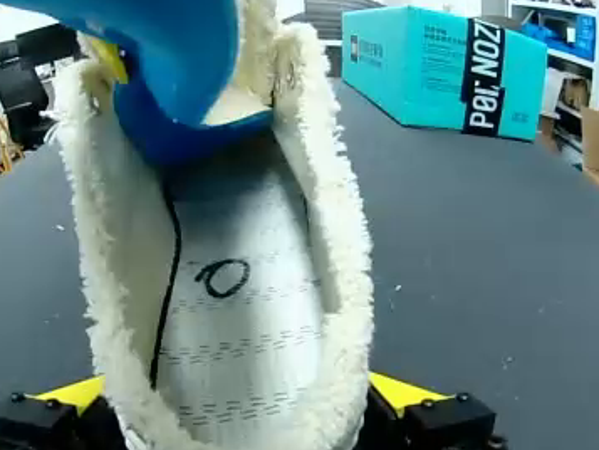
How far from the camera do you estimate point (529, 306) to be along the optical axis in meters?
0.150

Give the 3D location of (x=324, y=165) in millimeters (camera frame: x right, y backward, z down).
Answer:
(7, -92, -16)

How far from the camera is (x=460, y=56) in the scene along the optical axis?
1.153ft

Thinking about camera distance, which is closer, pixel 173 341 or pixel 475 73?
pixel 173 341

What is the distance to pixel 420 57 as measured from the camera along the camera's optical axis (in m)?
0.353

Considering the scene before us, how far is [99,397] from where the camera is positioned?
76 millimetres

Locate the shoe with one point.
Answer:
[239,321]

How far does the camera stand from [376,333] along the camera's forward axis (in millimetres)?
136

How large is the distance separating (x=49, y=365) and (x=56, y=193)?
7.28 inches

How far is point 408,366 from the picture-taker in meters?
0.122

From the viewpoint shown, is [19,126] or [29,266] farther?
[19,126]

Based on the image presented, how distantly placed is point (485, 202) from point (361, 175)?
0.330 ft

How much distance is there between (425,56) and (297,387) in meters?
0.385

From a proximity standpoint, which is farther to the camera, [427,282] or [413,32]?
[413,32]

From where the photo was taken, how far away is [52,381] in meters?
0.100

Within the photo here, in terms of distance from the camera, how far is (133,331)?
7.7 cm

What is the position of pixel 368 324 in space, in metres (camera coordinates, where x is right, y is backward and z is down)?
(0.016, -0.076, 0.022)

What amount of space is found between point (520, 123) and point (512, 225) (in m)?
0.281
